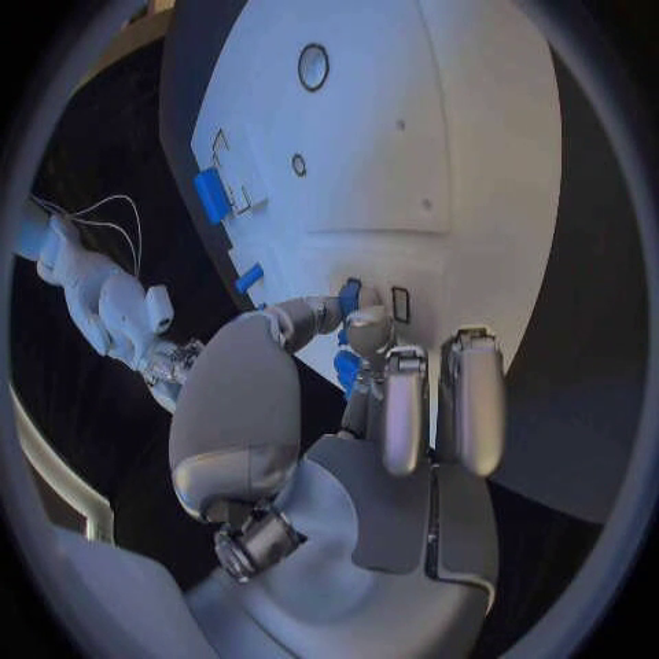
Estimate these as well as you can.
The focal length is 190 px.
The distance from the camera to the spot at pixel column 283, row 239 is 173 mm.
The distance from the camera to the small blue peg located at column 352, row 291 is 129 mm.
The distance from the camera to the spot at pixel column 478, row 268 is 74 mm.
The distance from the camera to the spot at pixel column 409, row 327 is 126 mm.
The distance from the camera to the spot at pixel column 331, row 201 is 109 mm.
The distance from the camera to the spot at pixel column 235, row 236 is 256 mm.
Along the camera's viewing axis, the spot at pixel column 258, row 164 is 133 mm out.
